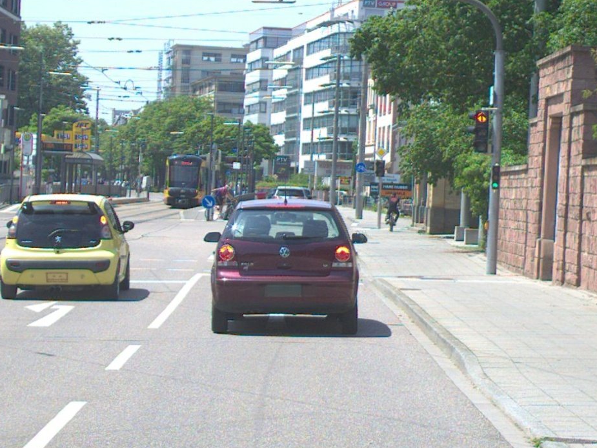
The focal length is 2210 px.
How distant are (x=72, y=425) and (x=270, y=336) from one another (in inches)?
355

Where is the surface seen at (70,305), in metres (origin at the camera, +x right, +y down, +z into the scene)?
(-2.87, 1.01, 27.82)

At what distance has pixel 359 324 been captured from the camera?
24.9m

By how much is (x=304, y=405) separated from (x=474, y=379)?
274 cm

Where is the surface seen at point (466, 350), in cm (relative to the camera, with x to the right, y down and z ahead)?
(161, 120, 2114)

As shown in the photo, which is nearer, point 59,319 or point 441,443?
point 441,443

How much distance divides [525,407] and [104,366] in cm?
461

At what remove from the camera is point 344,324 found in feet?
82.0

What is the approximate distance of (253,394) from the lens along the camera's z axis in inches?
651

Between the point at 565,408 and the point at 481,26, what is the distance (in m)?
36.3

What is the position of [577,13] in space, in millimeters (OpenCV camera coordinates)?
(6304, -4729, 49913)

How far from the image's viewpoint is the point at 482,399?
16.4 m

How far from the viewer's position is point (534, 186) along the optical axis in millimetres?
44804

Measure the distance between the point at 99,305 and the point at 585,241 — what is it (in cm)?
1047

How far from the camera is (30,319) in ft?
82.7

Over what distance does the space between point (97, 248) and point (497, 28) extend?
23.6m

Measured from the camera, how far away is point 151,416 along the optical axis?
14.9 metres

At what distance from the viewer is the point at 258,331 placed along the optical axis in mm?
23689

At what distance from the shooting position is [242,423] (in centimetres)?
1450
